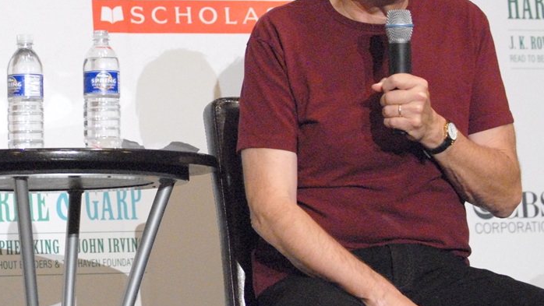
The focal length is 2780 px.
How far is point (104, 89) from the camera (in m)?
5.21
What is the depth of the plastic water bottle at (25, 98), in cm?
528.1
